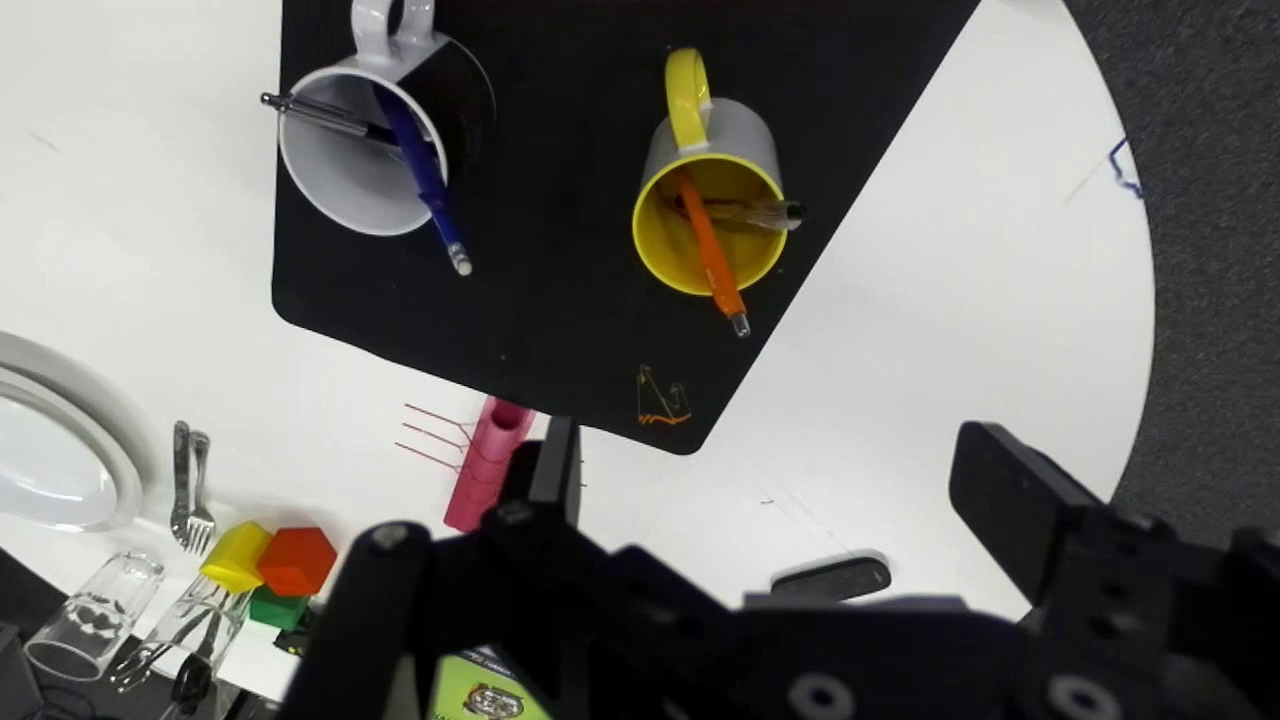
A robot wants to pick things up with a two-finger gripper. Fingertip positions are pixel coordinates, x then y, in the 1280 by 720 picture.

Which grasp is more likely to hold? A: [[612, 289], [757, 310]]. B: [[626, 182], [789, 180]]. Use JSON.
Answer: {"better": "B", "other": "off_balance"}

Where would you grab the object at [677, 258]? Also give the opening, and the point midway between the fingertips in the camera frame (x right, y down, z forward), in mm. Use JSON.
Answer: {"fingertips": [[628, 176], [787, 195]], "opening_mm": 88, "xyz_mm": [43, -95, 375]}

